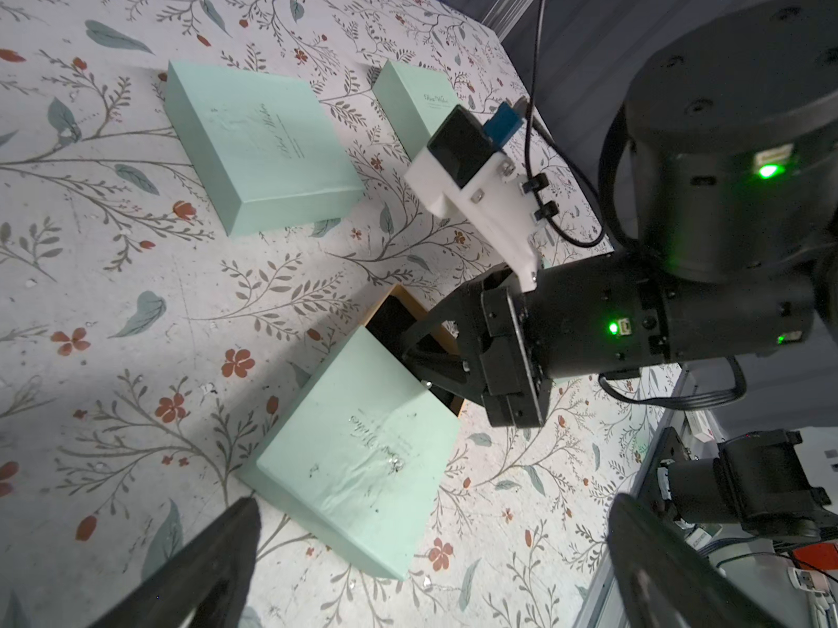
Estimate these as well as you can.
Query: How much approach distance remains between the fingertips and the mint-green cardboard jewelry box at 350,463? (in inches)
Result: approximately 2.6 inches
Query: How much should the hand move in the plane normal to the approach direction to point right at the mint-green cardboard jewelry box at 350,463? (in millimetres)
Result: 41 millimetres to the left / 56 millimetres down
